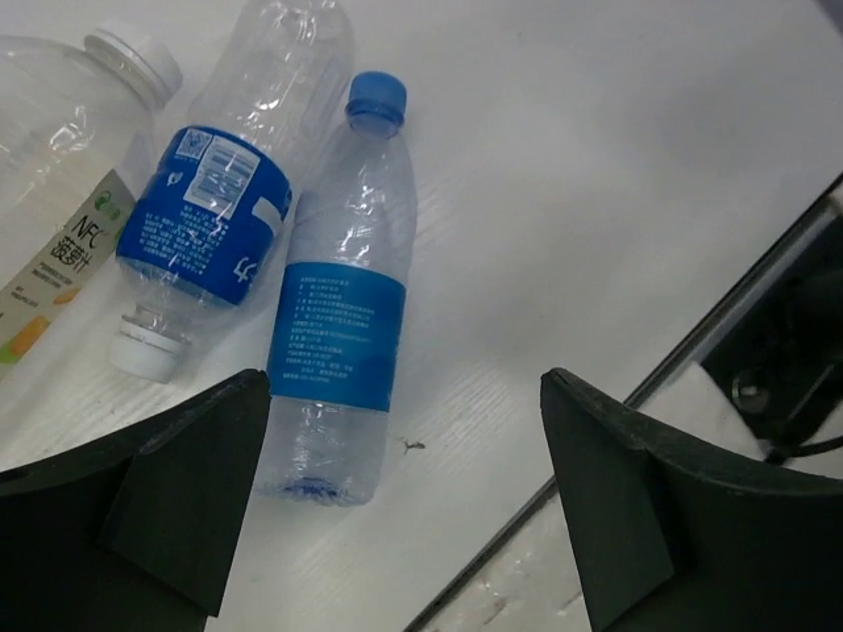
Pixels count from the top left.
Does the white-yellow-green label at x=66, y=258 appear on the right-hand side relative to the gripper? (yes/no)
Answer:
no
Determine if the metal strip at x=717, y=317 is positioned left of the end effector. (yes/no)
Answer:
no
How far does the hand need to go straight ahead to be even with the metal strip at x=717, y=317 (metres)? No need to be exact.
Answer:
0.15 m
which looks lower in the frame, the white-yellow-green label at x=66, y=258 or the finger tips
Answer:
the finger tips
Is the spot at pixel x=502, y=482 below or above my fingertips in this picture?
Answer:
below
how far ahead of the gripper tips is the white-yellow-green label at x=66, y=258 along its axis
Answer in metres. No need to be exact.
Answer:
0.08 m
